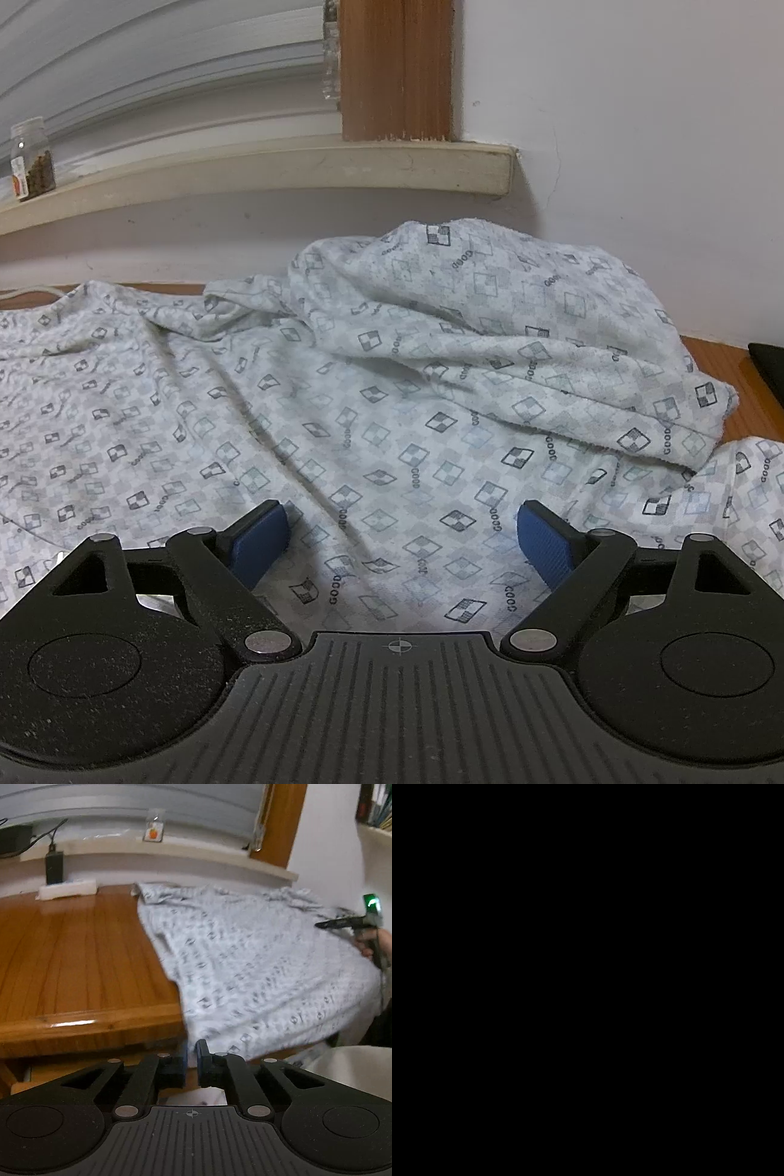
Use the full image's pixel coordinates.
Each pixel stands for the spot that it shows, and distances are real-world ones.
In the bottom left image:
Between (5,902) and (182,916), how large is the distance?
40.3 centimetres

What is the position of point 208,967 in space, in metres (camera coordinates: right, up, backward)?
(0.014, 0.013, -0.248)

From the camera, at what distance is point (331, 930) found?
532 mm

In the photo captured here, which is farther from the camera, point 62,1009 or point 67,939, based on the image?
point 67,939

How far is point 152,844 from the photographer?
437 millimetres

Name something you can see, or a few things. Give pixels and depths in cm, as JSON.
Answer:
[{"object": "wooden bench", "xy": [52, 965], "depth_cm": 21.4}]

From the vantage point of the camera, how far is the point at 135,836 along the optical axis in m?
0.46

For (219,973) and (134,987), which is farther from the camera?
(219,973)

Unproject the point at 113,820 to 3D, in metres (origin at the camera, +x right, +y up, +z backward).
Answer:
(-0.204, 0.410, -0.446)

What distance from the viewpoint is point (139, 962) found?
246mm

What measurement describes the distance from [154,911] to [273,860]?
471 mm

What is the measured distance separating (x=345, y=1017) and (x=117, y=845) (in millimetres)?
551

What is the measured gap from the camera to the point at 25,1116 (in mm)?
44

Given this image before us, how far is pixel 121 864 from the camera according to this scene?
0.47 meters

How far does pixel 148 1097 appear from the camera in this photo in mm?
66

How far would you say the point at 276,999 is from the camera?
0.24m

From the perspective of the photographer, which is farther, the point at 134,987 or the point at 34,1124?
the point at 134,987

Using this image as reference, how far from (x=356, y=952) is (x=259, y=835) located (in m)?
0.45
